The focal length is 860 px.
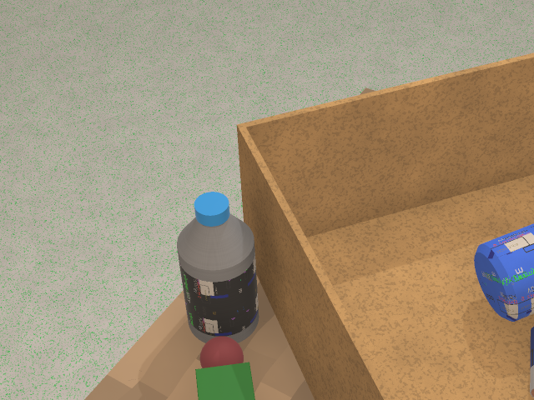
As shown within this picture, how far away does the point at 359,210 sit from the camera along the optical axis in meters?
0.921

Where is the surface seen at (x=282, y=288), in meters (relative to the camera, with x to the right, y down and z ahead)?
(0.014, 0.081, 0.787)

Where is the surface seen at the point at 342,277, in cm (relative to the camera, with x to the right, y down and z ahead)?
(7.7, 7.8, 87.8)

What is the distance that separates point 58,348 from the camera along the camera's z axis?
1726mm

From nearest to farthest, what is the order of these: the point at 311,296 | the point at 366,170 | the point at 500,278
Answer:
the point at 311,296
the point at 500,278
the point at 366,170

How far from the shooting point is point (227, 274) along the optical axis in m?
0.756

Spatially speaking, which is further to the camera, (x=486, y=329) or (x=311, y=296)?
(x=486, y=329)

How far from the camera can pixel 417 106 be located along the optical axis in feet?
2.790

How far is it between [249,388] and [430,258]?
0.867 ft

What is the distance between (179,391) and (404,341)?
215 mm

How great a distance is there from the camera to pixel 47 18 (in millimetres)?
2651

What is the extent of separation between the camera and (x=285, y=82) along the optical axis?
2.364 meters

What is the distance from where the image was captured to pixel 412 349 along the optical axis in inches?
31.86

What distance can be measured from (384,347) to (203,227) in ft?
0.695

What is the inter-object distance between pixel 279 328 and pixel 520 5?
81.25 inches

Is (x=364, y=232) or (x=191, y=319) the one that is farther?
(x=364, y=232)

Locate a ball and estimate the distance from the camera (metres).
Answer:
[221,352], 0.770 metres

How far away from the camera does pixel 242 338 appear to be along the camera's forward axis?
2.706 feet
